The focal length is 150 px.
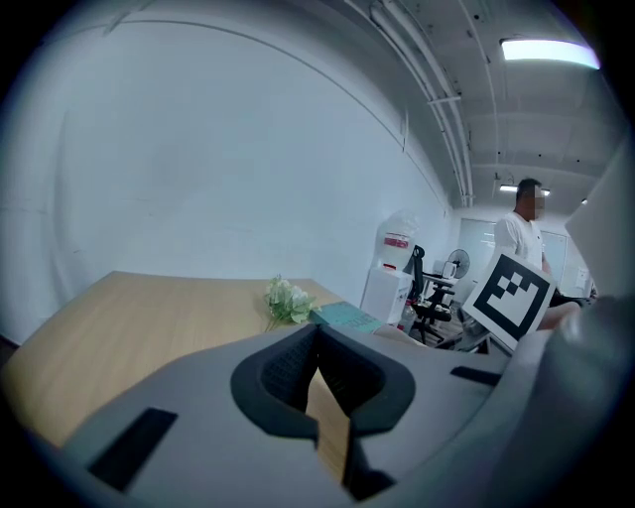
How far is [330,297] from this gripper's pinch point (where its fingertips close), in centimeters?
62.9

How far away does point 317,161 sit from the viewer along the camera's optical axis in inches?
33.55

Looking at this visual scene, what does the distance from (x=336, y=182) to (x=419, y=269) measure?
5.680ft

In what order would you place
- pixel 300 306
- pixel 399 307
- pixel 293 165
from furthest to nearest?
1. pixel 399 307
2. pixel 293 165
3. pixel 300 306

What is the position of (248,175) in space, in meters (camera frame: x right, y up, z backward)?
(-0.340, 0.373, -0.643)

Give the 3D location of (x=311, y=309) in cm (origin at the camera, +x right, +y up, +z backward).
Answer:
(-2.5, -18.5, -46.7)

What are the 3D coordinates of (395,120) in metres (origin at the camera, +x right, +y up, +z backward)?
(0.894, 1.539, -1.305)

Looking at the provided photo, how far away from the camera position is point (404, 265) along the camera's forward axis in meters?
1.299

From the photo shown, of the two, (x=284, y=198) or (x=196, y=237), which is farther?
(x=284, y=198)

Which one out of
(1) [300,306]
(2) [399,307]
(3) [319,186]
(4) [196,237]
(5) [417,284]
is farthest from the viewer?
(5) [417,284]

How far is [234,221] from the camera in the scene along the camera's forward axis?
2.125 feet

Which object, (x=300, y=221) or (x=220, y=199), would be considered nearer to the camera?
(x=220, y=199)

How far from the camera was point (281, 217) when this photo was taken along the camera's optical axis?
783mm

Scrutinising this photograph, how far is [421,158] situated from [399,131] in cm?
73.1

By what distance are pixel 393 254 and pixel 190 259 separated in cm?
143.4

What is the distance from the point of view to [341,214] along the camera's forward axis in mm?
1040

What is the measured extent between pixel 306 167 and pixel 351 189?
403mm

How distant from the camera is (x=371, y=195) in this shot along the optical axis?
121.1 cm

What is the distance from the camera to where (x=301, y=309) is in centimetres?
40.5

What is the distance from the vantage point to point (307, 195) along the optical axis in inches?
33.54

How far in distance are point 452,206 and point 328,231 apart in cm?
514.9

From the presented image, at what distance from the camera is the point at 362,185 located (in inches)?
44.15

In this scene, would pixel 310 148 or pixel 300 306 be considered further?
pixel 310 148

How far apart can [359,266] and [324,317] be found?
0.903 m

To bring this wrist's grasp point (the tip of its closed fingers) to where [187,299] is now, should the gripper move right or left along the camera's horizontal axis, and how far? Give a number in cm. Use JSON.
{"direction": "left", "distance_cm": 44.6}

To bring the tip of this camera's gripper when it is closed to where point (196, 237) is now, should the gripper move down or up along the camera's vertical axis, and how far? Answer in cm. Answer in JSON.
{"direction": "up", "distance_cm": 11.7}

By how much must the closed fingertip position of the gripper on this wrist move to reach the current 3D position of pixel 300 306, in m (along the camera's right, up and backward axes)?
(-0.060, -0.098, -0.293)
